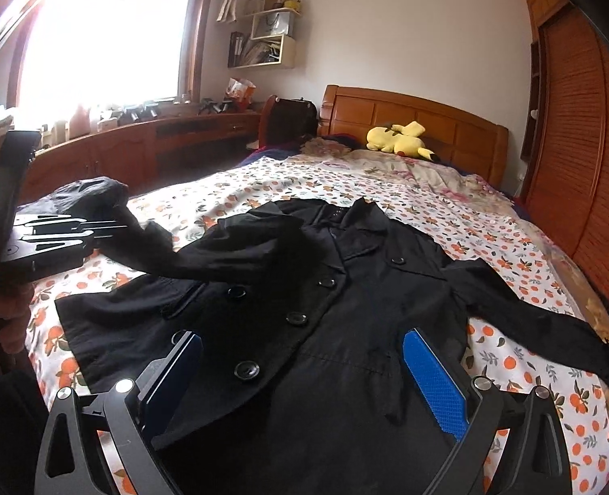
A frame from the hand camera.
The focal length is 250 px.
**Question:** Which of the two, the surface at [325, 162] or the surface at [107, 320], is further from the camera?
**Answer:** The surface at [325, 162]

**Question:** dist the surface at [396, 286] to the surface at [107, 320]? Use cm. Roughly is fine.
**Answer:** 42 centimeters

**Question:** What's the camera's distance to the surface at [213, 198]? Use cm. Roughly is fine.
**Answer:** 62 centimeters

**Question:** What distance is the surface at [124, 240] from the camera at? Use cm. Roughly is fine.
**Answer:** 19 centimeters

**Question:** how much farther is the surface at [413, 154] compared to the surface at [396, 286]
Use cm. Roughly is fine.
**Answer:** 109 centimeters

